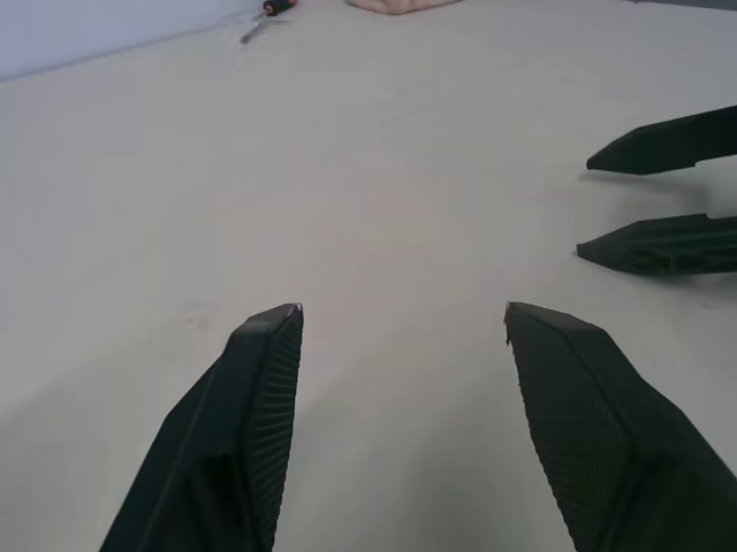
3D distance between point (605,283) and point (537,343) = 13 cm
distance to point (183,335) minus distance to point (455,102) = -16 cm
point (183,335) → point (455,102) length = 27 cm
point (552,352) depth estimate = 8 cm
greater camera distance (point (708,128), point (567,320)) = point (708,128)
